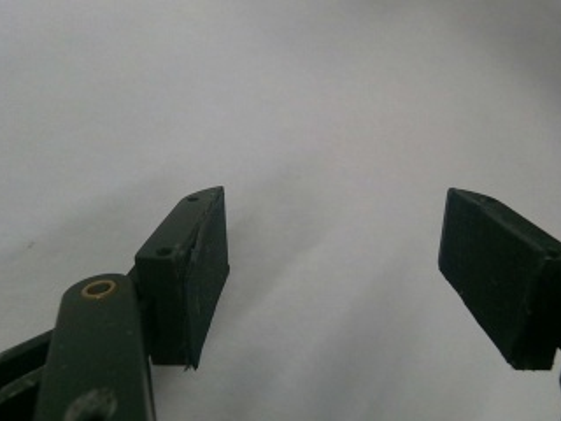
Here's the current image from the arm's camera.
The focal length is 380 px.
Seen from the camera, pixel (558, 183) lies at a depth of 22.0 cm.
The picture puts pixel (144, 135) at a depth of 13.4 cm.
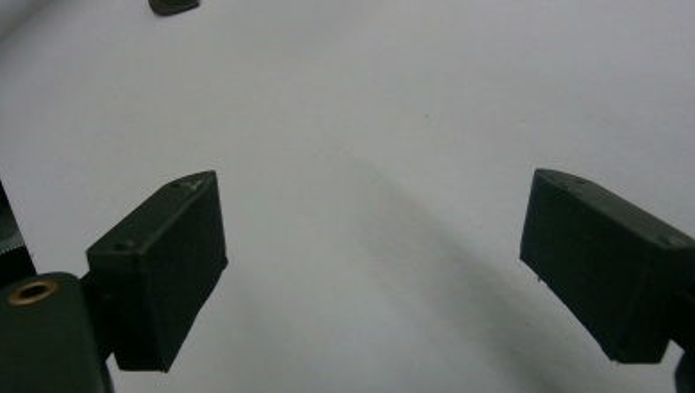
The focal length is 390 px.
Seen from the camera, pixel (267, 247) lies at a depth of 16.7 cm.
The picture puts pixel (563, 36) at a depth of 17.2 cm.
